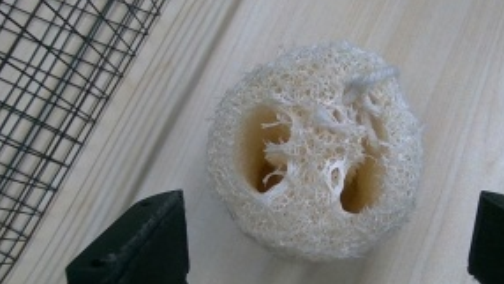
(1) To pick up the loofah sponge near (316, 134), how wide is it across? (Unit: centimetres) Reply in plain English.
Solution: Just about 5.7 centimeters.
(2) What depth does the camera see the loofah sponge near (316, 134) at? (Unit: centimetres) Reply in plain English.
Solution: 10.6 centimeters.
